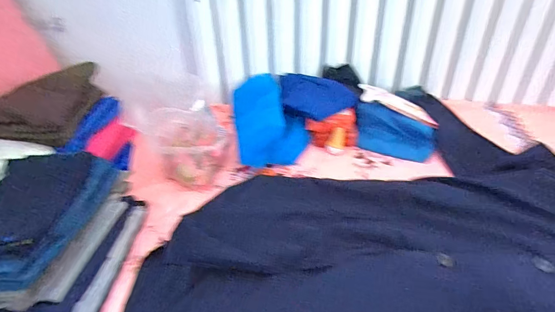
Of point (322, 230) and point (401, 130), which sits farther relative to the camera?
point (401, 130)

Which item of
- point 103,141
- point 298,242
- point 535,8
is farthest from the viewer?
point 535,8

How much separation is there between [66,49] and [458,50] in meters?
1.266

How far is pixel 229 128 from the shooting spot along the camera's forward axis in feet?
3.328

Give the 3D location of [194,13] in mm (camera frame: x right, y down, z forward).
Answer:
(-249, -430, 985)

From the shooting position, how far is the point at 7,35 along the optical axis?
103.7cm

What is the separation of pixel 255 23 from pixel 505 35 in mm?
756

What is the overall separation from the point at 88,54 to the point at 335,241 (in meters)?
1.143

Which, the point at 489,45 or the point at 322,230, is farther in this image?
the point at 489,45

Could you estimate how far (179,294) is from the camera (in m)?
0.517

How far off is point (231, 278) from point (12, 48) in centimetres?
108.6

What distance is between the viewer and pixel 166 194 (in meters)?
0.800

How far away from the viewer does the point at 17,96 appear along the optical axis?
0.725 meters

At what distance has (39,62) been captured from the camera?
1.140 metres

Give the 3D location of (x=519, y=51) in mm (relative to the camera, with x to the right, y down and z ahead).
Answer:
(747, -323, 1010)

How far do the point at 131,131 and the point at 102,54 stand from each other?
542 millimetres

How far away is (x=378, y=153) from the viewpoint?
2.905 feet

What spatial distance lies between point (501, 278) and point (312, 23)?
0.807m

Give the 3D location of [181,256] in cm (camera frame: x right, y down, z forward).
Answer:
(-16.7, 17.5, 56.9)

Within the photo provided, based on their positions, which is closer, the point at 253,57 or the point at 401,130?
the point at 401,130

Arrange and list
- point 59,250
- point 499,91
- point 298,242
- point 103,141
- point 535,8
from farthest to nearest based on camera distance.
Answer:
point 499,91 → point 535,8 → point 103,141 → point 298,242 → point 59,250

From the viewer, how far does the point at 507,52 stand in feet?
3.326

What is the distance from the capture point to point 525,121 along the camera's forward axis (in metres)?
0.972
